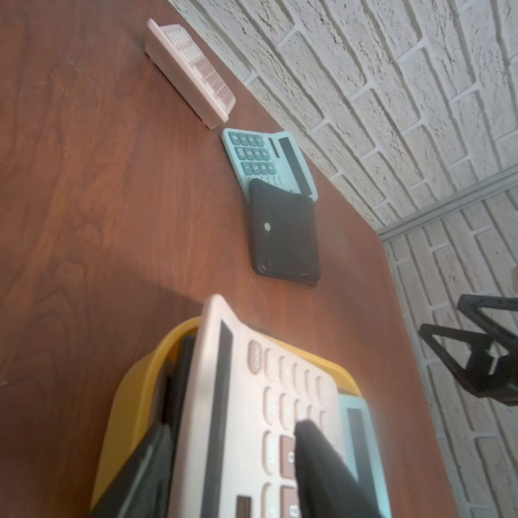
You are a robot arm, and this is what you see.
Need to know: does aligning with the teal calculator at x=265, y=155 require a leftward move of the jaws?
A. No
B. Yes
A.

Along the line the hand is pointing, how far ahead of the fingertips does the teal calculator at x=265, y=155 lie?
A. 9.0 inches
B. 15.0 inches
B.

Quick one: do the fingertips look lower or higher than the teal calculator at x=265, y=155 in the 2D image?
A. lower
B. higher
A.

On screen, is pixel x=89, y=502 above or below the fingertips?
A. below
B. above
A.

